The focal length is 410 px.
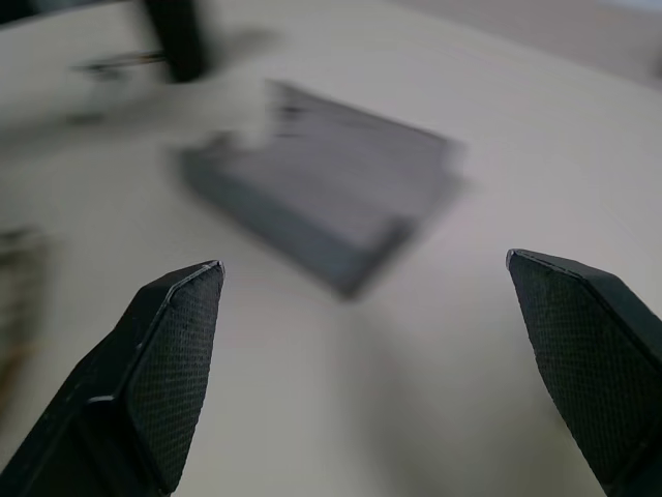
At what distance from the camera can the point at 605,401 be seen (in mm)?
66

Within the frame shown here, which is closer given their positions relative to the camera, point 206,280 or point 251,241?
point 206,280

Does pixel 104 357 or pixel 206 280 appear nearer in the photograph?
pixel 104 357

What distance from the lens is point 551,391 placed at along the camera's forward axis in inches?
3.19

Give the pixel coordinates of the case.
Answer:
[322,198]

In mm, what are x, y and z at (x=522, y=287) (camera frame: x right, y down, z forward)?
(45, 10, 94)

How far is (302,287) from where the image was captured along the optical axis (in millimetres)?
220

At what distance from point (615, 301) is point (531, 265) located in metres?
0.02

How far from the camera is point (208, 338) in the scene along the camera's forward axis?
8.9cm

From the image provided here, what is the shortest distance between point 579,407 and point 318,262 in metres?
0.17

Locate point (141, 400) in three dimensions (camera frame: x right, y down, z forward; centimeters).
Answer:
(-2.7, 2.3, 5.9)

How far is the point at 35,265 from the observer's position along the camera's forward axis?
0.24 metres

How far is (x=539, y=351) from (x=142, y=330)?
7.8 centimetres

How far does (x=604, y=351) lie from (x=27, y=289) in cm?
27.2

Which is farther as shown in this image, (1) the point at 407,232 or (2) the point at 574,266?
(1) the point at 407,232

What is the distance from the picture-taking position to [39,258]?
0.809ft

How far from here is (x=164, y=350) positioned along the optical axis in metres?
0.07

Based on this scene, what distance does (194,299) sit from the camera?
0.268 feet
